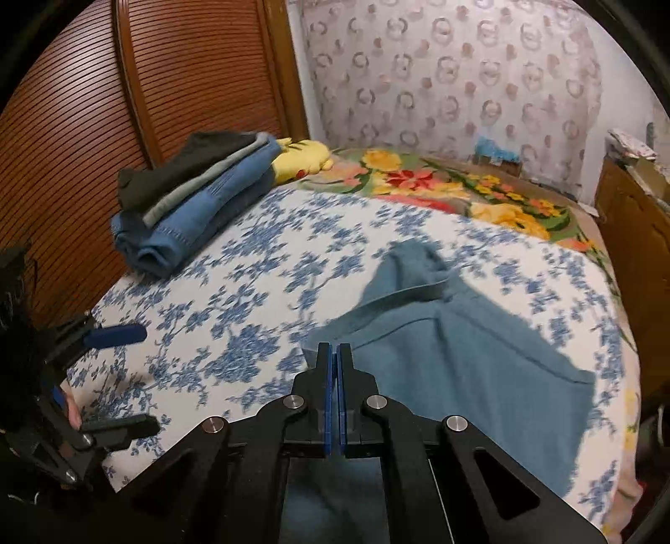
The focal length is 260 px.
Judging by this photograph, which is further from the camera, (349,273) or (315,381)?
(349,273)

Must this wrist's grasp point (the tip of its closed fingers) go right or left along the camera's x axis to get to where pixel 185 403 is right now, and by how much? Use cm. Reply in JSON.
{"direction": "left", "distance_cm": 12.1}

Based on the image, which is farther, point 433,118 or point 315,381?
point 433,118

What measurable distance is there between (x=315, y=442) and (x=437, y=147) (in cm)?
224.5

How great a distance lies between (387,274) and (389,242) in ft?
0.220

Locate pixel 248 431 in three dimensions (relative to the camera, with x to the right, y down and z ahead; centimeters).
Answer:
(-2.4, 4.1, 6.9)

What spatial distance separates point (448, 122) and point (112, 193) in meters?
2.103

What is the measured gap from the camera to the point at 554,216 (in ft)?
2.567

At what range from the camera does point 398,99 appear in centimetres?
165.1

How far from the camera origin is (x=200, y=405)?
0.617 ft

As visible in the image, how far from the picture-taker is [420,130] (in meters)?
1.756

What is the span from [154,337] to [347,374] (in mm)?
245

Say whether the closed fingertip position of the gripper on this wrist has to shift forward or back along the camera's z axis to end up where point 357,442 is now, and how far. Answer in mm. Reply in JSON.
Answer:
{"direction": "back", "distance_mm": 61}

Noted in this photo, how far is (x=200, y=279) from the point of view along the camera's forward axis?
304mm

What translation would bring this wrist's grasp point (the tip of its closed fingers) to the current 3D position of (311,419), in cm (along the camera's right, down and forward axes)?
(-0.6, 0.3, -5.2)

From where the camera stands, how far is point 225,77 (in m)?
0.738

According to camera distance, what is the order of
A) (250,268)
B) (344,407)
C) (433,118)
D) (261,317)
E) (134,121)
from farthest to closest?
(433,118), (134,121), (250,268), (261,317), (344,407)

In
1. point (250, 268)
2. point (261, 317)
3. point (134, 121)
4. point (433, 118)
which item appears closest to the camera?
point (261, 317)

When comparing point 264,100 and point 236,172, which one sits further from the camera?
point 264,100

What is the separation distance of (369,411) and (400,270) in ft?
0.623

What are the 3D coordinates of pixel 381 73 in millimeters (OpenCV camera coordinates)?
(404, -1683, 1545)

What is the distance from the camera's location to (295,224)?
360 millimetres

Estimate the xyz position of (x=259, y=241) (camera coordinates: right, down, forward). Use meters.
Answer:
(-0.091, -0.065, 0.343)

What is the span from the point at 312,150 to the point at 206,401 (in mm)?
1108

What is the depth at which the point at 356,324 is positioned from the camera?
0.671 feet

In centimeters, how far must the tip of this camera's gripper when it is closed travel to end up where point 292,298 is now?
14.1

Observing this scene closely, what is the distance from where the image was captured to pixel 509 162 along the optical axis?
54.83 inches
